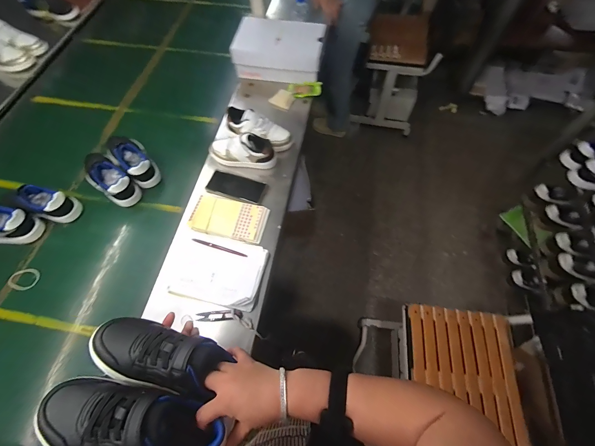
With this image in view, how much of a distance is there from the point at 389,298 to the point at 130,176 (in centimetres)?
116.2

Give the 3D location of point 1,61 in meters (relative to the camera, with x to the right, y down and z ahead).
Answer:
(-1.044, -0.570, 0.995)

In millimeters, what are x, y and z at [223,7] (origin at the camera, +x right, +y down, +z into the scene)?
(-298, -875, 1145)

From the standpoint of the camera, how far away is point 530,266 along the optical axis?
1105 mm

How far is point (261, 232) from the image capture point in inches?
28.59

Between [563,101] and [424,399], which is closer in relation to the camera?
[424,399]

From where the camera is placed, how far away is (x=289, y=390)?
34.0 cm

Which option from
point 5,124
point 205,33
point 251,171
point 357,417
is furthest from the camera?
point 205,33

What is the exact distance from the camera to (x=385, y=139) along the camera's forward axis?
1728 millimetres

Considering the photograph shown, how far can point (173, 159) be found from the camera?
3.154 ft

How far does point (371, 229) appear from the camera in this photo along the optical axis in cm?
150.4

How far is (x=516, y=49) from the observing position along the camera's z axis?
164.7 centimetres

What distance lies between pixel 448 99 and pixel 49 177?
2.088m

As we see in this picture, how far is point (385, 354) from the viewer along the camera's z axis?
1.182m

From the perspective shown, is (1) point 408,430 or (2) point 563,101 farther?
(2) point 563,101

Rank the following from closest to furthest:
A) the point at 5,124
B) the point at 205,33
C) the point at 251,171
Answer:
the point at 251,171 < the point at 5,124 < the point at 205,33

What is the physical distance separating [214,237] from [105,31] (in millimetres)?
1307

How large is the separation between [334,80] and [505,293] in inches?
48.82

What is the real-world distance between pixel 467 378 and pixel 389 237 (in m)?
0.797

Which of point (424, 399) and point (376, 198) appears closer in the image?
point (424, 399)

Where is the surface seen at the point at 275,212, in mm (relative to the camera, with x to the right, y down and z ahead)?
(-59, -29, 752)

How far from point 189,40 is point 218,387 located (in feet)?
4.265

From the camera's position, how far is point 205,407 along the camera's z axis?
1.150 feet
